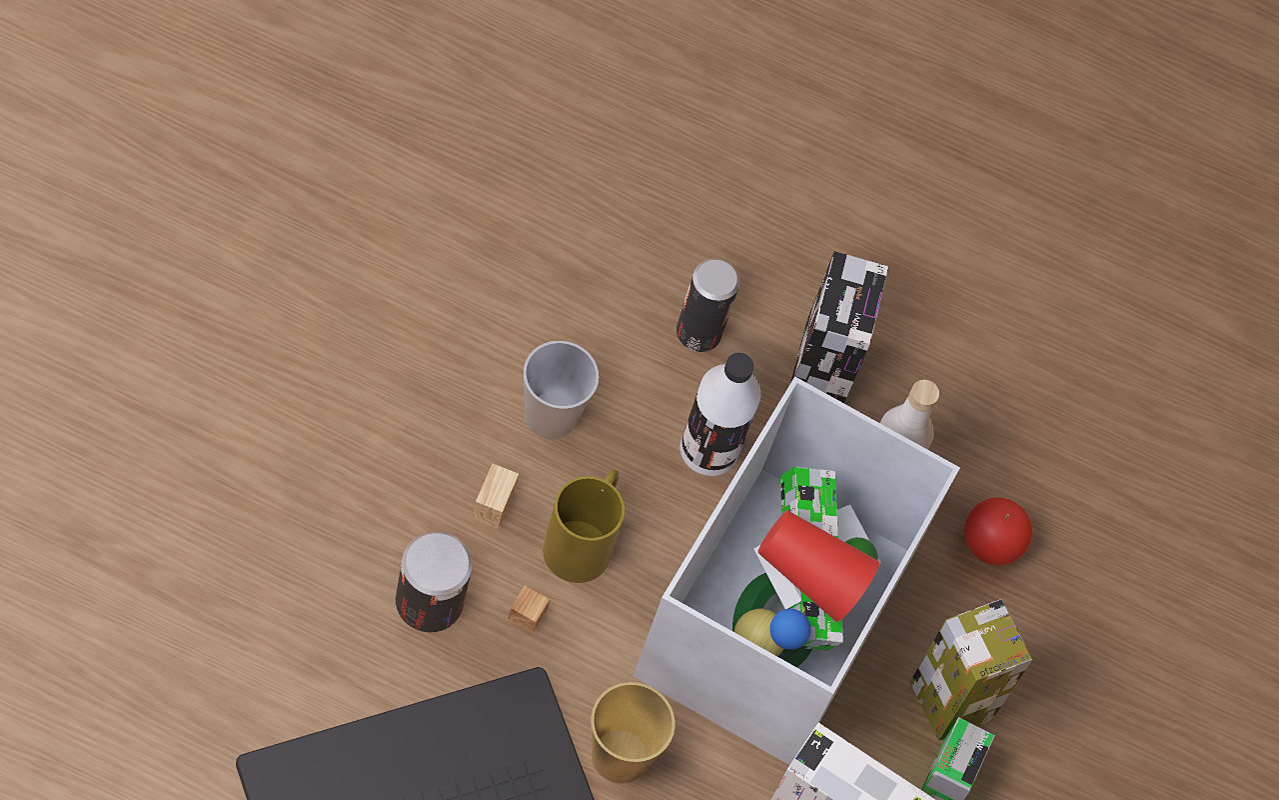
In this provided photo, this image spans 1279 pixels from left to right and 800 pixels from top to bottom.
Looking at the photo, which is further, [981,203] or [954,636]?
[981,203]

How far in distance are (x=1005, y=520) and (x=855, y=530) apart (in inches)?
7.10

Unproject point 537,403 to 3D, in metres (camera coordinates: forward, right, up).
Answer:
(3.468, -0.112, -0.004)

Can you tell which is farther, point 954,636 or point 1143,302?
point 1143,302

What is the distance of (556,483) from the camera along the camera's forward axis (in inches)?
139.00

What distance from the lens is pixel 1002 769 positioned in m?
3.452

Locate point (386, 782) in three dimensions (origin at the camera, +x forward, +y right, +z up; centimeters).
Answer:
(333.6, -26.6, -40.1)

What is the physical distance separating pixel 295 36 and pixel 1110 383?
103.8 cm

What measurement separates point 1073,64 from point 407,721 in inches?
47.01

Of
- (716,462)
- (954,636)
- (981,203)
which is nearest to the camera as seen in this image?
(954,636)

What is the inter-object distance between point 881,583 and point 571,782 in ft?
1.407

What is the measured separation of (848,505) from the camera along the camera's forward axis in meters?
3.459

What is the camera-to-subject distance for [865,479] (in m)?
3.470

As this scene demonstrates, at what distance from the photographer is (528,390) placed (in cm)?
346.5

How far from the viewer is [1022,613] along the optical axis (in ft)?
11.610

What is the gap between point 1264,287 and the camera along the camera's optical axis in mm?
3773

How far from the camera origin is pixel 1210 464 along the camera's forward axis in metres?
3.656
